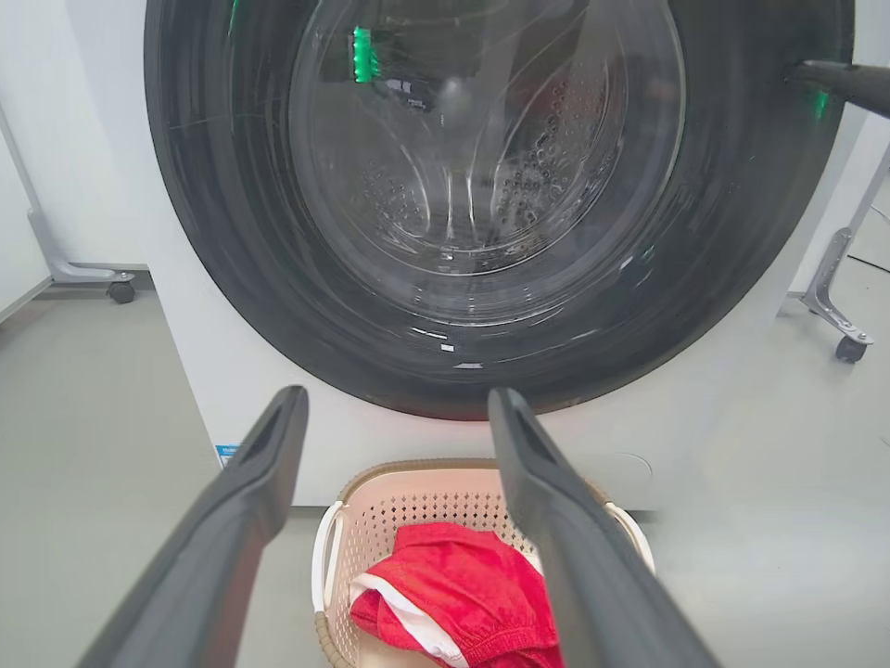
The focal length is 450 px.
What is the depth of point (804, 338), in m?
1.016
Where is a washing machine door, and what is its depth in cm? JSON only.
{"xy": [230, 233], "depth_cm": 36.1}
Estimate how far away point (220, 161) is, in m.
0.336
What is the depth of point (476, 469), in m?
0.508
